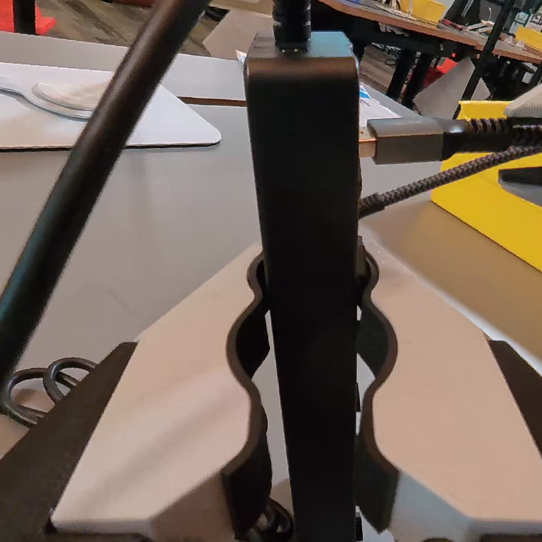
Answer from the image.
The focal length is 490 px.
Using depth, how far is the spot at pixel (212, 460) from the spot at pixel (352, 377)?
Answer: roughly 55 mm
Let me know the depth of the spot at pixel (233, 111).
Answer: roughly 575 mm
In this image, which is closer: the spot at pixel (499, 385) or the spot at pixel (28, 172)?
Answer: the spot at pixel (499, 385)
